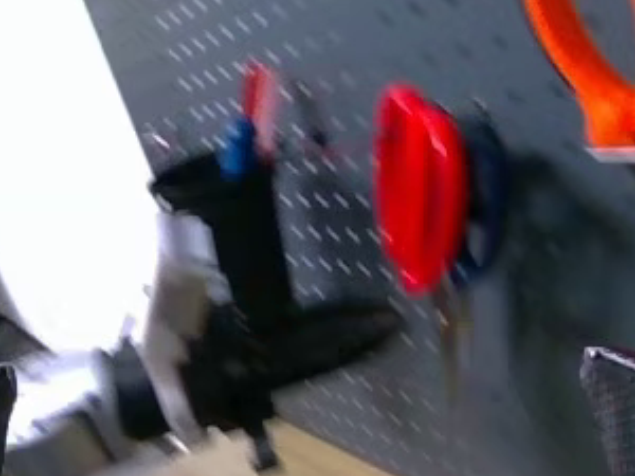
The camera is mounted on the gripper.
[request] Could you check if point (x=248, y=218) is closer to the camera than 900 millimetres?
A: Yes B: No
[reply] A
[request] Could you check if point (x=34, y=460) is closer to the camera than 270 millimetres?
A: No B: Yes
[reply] A
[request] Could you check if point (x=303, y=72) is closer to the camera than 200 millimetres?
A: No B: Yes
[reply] A
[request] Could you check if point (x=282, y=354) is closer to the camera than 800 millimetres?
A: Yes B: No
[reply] A
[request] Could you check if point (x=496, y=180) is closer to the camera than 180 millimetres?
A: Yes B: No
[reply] B
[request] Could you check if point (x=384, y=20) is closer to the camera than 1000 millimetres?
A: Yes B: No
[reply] A
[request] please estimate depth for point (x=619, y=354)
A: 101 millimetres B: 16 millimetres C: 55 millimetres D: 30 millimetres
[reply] A
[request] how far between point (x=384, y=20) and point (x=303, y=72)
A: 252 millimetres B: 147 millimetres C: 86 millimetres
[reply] C
